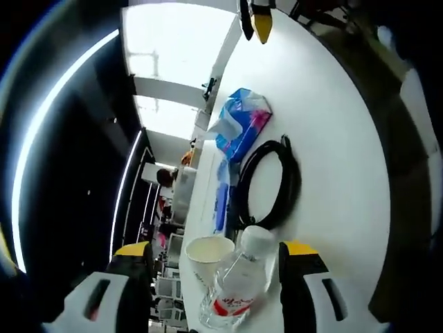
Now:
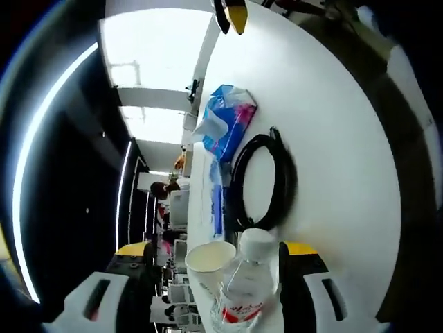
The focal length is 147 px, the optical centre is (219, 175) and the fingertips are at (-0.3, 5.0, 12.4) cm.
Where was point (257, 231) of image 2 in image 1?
[259, 228]
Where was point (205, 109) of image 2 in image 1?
[222, 110]
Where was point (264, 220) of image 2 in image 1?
[266, 220]
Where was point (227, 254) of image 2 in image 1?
[226, 249]
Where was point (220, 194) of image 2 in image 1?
[226, 192]
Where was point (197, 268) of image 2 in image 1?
[196, 257]
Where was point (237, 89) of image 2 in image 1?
[254, 94]
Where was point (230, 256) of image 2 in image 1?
[228, 250]
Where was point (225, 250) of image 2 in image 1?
[224, 245]
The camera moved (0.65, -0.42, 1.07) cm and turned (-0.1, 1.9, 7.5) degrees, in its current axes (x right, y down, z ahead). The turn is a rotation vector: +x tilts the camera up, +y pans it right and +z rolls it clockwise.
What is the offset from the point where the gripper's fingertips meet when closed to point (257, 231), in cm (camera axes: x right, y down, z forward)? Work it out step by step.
Match in image 1: (259, 228)
Lens distortion: small
With the camera's turn undone = (259, 228) rotated by (0.1, -1.9, -7.5) degrees = (260, 222)
Disparity in y = 222 - 231 = -9 px, too small to triangulate
Depth by eye ≈ 12.8 cm
Right of the camera ≈ 3.6 cm
Down from the camera ≈ 5.2 cm
Offset = (right, down, depth) - fingertips = (3.6, 5.2, 12.8) - (-0.3, 5.0, 12.4) = (3.9, 0.2, 0.4) cm
Between the fingers? maybe
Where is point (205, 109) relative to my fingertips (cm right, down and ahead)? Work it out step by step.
Match in image 1: (222, 110)
Lens distortion: small
With the camera's turn undone = (222, 110) rotated by (0.1, -1.9, -7.5) degrees = (209, 110)
Disparity in x = 209 - 205 = 4 px, too small to triangulate
Depth by eye ≈ 26.1 cm
Right of the camera ≈ -2.6 cm
Down from the camera ≈ -12.6 cm
Offset = (right, down, depth) - fingertips = (-2.6, -12.6, 26.1) - (-0.3, 5.0, 12.4) = (-2.3, -17.6, 13.7) cm
Between the fingers? no
